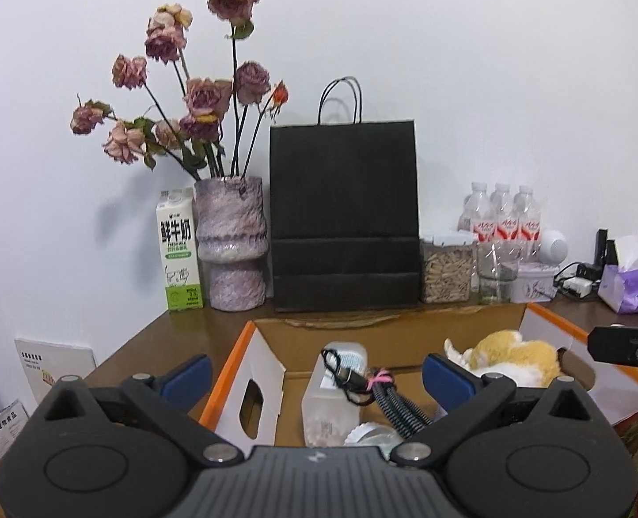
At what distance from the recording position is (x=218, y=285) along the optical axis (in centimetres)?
58.9

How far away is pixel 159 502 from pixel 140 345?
47.9cm

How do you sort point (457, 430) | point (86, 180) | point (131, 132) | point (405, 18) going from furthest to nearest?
point (86, 180)
point (405, 18)
point (131, 132)
point (457, 430)

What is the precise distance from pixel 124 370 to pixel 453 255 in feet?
1.833

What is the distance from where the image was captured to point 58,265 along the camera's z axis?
708 mm

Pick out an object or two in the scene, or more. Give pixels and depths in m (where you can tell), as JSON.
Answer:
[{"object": "milk carton", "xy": [178, 253], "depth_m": 0.588}, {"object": "open cardboard box", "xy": [272, 327], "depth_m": 0.343}, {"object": "small clear cup", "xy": [372, 434]}, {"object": "black paper bag", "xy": [343, 217], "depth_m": 0.556}, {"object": "seed jar", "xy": [446, 270], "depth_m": 0.565}, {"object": "pink tie", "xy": [382, 376]}]

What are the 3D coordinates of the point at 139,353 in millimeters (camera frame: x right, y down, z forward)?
(-262, 135, 417)

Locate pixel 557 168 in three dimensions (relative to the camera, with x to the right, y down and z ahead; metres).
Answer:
(0.574, -0.226, 0.621)

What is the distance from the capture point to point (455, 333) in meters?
0.347

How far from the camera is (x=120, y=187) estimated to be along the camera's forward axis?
66.8cm

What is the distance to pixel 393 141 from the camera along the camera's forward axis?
52.5 cm

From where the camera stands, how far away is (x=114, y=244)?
0.693 m

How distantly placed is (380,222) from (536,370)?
1.235 ft

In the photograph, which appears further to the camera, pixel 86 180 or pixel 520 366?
pixel 86 180

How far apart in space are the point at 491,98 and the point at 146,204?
81.5 centimetres

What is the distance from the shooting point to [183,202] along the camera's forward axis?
22.93 inches

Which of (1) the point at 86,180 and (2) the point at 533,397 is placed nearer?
(2) the point at 533,397

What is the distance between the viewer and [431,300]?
580mm
